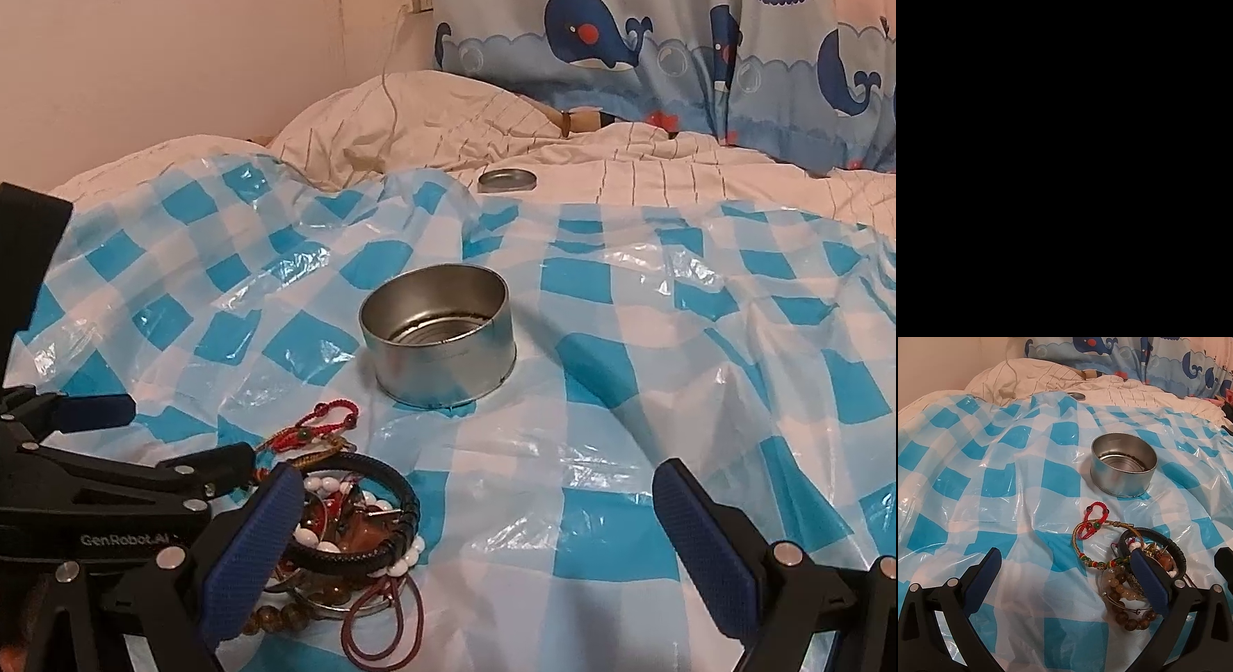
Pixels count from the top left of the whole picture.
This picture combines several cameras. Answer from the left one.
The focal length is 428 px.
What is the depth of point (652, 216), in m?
0.52
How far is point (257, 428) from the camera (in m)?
0.25
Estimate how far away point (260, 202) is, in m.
0.48
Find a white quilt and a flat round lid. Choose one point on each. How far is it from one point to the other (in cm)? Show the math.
White quilt: pixel (615, 174), depth ~ 69.6 cm
Flat round lid: pixel (507, 182), depth ~ 69.7 cm
Gap across the image ~ 19.7 cm
Depth gap = 69.7 - 69.6 = 0.1 cm
Straight-line distance = sqrt(gap across the image**2 + depth gap**2) = sqrt(19.7**2 + 0.1**2) = 19.7 cm
